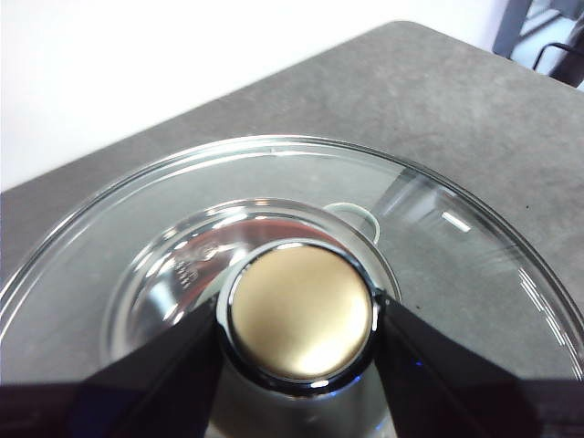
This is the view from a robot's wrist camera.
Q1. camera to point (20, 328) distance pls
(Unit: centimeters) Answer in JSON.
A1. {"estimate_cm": 16.2}

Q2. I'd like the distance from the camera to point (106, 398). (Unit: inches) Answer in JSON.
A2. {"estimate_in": 2.5}

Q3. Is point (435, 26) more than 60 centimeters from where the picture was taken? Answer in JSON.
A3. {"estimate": true}

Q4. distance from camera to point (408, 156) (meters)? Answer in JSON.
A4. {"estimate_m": 0.680}

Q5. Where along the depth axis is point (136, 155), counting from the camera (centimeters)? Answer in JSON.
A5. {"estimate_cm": 69.4}

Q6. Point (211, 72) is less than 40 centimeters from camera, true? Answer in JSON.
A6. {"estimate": false}

